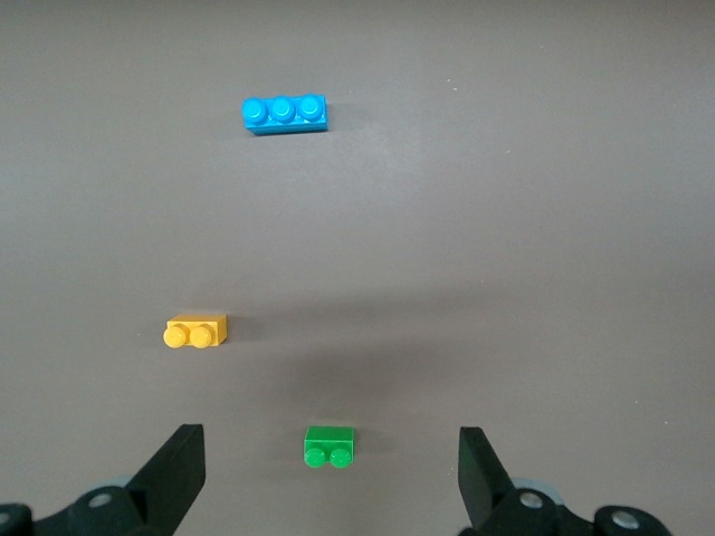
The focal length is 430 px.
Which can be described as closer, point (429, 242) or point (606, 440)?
point (429, 242)

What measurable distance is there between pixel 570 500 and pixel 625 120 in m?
0.53

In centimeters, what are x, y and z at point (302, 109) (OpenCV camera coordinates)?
(-6.7, -18.5, 49.1)

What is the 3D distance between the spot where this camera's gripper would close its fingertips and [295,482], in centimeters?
50.7

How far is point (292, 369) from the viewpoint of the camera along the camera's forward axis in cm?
58.2

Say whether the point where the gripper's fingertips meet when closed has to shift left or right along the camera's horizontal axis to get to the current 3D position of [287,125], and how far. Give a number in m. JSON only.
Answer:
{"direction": "left", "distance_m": 0.075}

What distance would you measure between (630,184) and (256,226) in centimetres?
48.2

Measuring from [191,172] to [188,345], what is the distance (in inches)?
8.91

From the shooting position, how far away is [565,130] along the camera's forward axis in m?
0.54

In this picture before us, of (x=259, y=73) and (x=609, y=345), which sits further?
(x=609, y=345)

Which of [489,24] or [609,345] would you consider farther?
[609,345]

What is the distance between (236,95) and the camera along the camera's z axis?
0.53m

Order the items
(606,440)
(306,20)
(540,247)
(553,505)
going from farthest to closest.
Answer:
(606,440), (540,247), (306,20), (553,505)

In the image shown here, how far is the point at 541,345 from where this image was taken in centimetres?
58.1

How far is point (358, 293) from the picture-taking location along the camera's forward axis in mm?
568

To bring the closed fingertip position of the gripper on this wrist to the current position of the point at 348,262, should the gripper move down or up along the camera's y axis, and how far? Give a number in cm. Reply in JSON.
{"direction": "up", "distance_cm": 7.5}

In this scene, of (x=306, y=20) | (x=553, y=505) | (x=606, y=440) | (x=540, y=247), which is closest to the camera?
(x=553, y=505)

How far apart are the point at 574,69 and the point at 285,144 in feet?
1.21

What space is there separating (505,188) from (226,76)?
0.37 metres

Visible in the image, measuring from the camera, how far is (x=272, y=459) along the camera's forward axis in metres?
0.60

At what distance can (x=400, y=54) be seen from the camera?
52.5cm

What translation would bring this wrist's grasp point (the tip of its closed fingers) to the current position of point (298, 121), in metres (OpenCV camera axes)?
(-0.061, -0.237, 0.334)

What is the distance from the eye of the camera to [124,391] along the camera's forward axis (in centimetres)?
58.5

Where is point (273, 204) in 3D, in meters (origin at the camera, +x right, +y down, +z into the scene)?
(-0.111, -0.086, 0.550)

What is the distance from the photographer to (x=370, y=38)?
1.712 feet

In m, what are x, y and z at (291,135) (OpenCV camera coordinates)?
(-0.087, -0.171, 0.538)

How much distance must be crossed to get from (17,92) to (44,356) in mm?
338
